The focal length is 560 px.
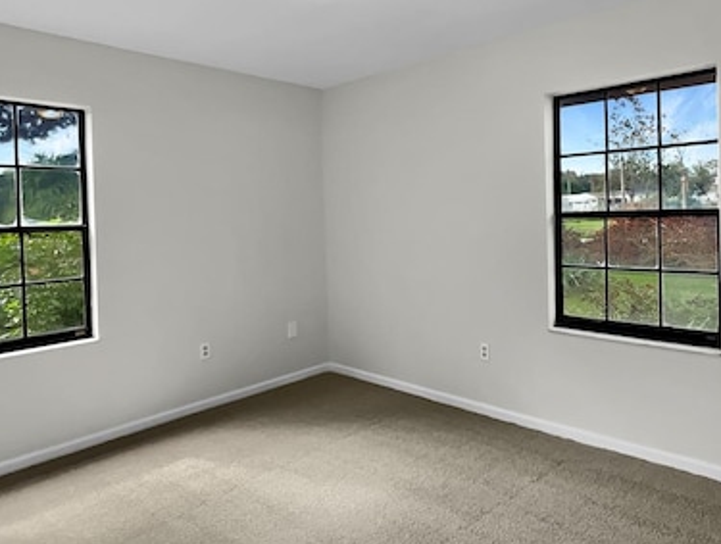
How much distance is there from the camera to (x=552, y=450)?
3234 millimetres

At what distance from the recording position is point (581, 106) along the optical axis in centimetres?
318

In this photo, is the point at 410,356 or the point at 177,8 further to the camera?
the point at 410,356

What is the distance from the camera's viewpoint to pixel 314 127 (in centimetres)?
491

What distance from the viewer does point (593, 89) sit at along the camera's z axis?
10.00ft

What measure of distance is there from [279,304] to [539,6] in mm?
3054

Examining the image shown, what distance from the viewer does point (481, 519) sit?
264 centimetres

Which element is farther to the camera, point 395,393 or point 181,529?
point 395,393

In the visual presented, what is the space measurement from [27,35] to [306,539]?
319 cm

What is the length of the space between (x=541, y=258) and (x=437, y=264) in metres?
0.90

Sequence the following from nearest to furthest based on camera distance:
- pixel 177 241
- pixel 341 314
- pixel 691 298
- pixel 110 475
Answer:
pixel 691 298
pixel 110 475
pixel 177 241
pixel 341 314

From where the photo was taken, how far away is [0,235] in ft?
12.0

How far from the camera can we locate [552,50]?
10.4 feet

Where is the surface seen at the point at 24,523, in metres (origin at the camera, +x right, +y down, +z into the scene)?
(-1.50, 1.13, 3.05)

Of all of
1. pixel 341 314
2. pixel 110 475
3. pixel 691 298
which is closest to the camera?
pixel 691 298

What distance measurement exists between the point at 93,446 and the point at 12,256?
125 cm

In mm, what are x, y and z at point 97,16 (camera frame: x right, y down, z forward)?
(-1425, -1437, 3295)

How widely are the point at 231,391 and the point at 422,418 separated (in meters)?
1.53

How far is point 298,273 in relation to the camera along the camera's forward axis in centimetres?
492

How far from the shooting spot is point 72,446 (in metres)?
3.89

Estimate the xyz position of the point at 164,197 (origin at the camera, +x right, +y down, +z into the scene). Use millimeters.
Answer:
(-1302, -542, 4136)

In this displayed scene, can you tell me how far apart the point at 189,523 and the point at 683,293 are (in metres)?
2.69
